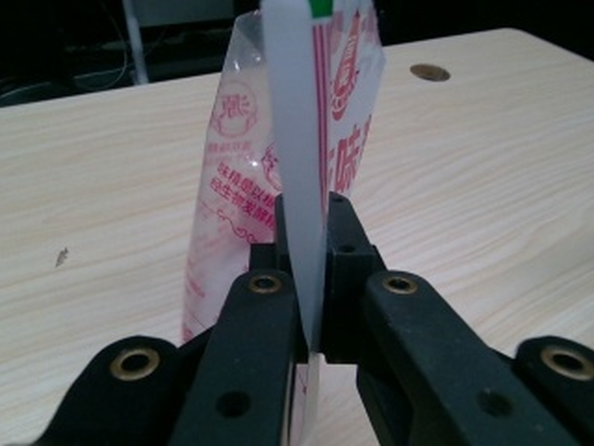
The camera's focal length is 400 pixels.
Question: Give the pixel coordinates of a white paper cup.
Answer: This image doesn't seem to have a white paper cup in it.

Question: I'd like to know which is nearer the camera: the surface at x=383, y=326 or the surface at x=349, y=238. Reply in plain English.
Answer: The closer one is the surface at x=383, y=326.

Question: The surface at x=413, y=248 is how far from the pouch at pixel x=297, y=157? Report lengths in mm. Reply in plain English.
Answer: The distance is about 243 mm.

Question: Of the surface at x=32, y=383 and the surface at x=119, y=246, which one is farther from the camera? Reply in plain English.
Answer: My answer is the surface at x=119, y=246.

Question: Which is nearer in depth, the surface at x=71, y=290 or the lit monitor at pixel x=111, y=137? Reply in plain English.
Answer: I can't find the lit monitor in this picture.

